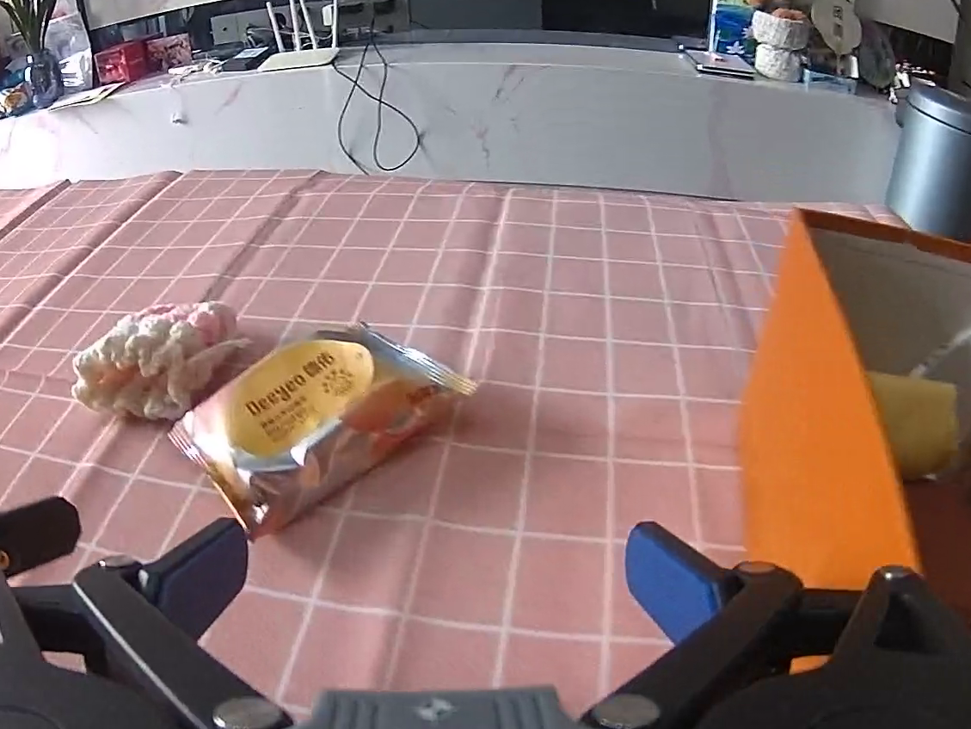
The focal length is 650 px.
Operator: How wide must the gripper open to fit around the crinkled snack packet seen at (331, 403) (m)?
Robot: 0.070 metres
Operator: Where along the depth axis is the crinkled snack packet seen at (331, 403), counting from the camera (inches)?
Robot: 10.9 inches
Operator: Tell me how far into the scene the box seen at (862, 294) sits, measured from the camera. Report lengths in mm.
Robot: 238 millimetres
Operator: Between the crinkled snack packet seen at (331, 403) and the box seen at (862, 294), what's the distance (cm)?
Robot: 24.1 centimetres
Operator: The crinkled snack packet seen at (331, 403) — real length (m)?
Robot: 0.108 metres
